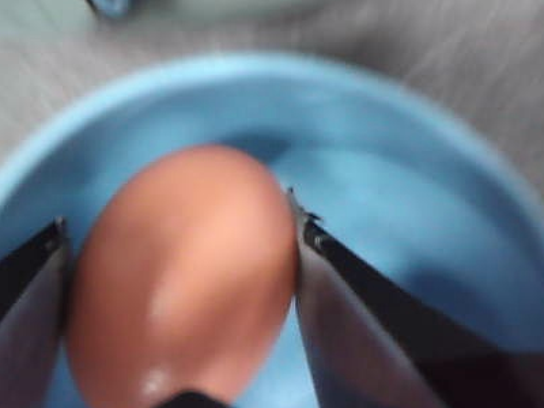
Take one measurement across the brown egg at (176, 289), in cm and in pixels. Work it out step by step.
True size ≈ 3.9 cm
Edge pixels: (84, 250), (277, 333)
Size in pixels = √((277 − 84)² + (333 − 250)²) = 210 px
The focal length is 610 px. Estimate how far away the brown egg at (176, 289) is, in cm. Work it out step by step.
Depth = focal length × true size / size in pixels = 610 × 3.9 / 210 = 11.3 cm
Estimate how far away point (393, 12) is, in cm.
17.0
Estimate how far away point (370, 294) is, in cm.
9.8
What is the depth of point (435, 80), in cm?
16.7
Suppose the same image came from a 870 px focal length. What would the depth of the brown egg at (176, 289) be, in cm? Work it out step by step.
Depth = focal length × true size / size in pixels = 870 × 3.9 / 210 = 16.2 cm
